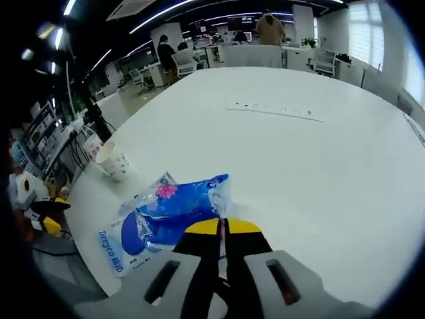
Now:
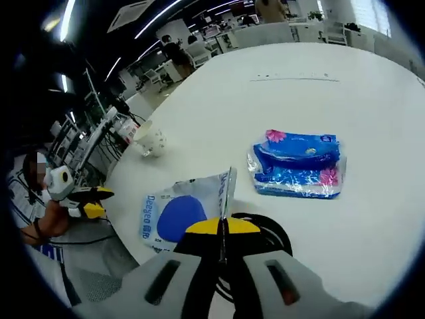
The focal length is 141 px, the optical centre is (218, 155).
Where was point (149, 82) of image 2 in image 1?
[131, 82]
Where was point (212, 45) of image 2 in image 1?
[200, 56]
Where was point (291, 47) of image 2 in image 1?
[278, 74]
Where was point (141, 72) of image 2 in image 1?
[127, 69]
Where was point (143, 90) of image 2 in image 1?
[124, 88]
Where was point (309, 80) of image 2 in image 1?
[290, 118]
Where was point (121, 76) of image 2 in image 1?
[107, 69]
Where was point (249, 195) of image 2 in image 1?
hidden
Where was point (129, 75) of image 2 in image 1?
[114, 69]
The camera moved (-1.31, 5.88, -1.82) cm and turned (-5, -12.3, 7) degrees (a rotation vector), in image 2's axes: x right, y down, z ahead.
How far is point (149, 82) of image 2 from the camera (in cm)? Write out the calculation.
Same point in image 1: (131, 82)
Lens distortion: too large to triangulate
Depth ≈ 403.8 cm
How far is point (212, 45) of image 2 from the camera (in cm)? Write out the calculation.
Same point in image 1: (200, 56)
Lens distortion: too large to triangulate
Depth ≈ 272.5 cm
